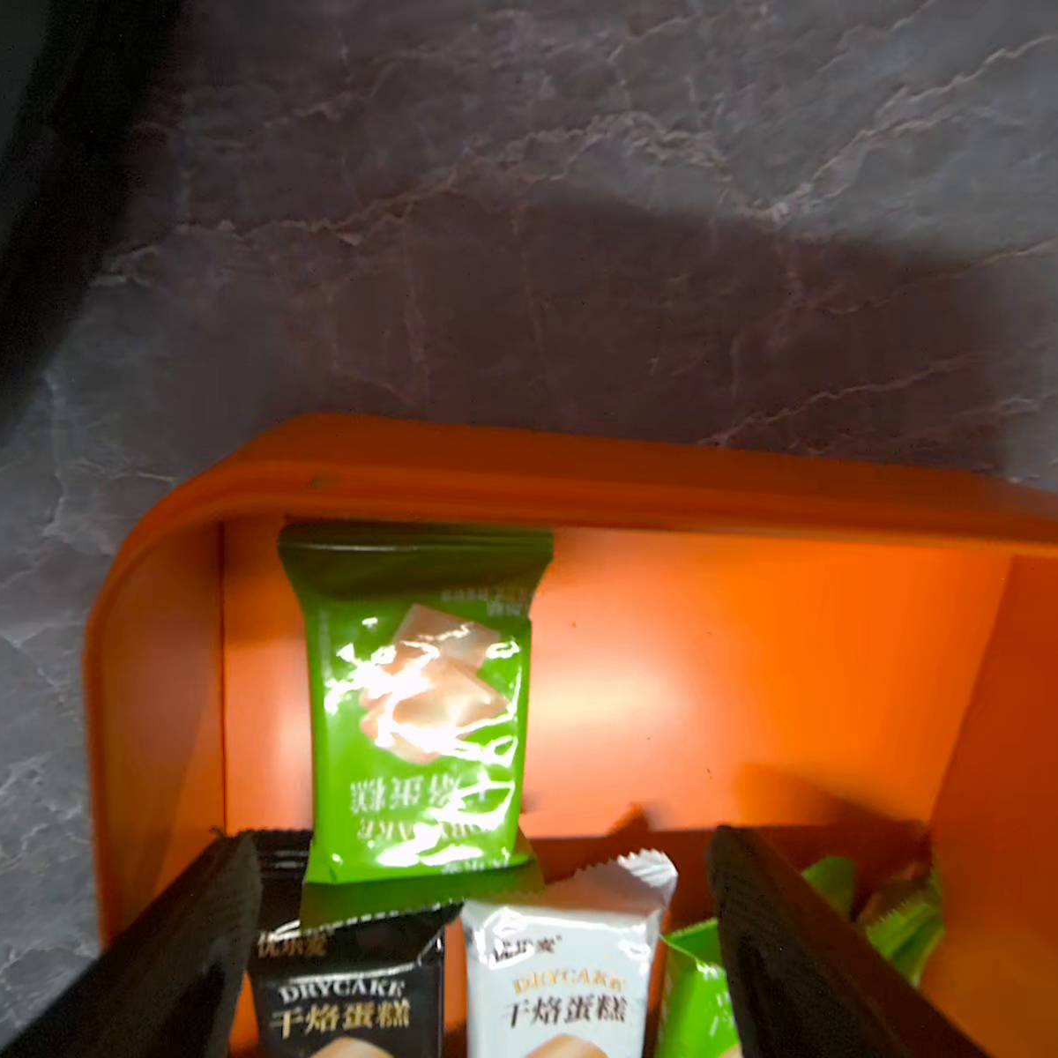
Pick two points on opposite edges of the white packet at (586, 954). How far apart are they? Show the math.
Real size ≈ 4.5 cm
Endpoints: (468, 954), (654, 954)
Size in pixels = 654 - 468 = 186 px
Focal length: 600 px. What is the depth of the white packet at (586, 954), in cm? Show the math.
Depth = focal length * real size / size in pixels = 600 * 4.5 / 186 = 14.5 cm
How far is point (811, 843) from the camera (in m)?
0.161
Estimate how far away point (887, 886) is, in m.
0.160
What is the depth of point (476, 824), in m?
0.127
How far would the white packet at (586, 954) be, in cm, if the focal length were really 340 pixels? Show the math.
Depth = focal length * real size / size in pixels = 340 * 4.5 / 186 = 8.2 cm
